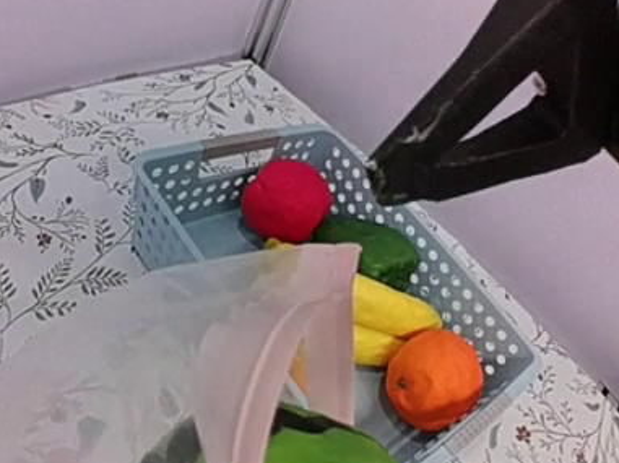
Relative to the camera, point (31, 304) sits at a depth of 36.2 cm.
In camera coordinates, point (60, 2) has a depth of 49.1 cm.
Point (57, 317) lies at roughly 36.5 cm from the camera.
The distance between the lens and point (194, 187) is 44.7 cm.
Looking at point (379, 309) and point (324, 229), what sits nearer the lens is point (379, 309).
